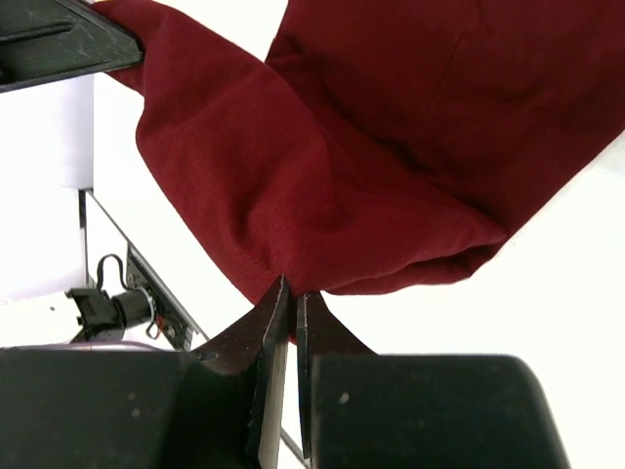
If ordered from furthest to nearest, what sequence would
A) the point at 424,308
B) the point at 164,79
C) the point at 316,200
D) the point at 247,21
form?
the point at 247,21 → the point at 424,308 → the point at 164,79 → the point at 316,200

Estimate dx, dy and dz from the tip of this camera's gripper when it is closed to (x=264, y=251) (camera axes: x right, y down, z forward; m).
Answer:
(-0.013, -0.012, 0.005)

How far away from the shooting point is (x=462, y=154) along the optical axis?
257 mm

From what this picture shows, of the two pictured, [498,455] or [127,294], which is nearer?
[498,455]

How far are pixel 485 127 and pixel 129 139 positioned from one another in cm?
56.4

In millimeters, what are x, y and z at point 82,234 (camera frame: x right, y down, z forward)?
(-530, -15, 872)

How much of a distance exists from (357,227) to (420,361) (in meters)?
0.130

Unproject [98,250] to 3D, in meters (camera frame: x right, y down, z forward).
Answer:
(-0.472, 0.022, 0.835)

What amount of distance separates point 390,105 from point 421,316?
17.1cm

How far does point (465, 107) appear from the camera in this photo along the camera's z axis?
0.253 m

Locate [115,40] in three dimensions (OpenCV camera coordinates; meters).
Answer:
(-0.109, -0.110, 0.208)

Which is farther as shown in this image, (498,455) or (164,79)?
(164,79)

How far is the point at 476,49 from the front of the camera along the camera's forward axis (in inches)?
9.47

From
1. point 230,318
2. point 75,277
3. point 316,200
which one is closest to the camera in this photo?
point 316,200

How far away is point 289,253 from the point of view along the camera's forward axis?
14.2 centimetres

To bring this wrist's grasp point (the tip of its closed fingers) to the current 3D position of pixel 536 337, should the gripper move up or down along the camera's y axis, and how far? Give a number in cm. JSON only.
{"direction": "down", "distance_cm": 5.0}

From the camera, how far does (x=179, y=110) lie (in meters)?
0.185

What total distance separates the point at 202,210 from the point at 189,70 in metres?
0.074

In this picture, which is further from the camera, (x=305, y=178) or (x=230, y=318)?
(x=230, y=318)

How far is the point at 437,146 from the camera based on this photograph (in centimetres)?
26.7

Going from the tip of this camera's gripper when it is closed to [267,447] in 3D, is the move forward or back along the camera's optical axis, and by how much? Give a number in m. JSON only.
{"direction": "back", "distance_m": 0.080}

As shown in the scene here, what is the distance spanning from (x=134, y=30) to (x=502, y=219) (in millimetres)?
249

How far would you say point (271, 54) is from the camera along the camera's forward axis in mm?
332

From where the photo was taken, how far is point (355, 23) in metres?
0.290

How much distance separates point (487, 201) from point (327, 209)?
0.142m

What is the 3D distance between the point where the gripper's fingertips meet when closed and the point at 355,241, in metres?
0.029

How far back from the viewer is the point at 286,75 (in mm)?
308
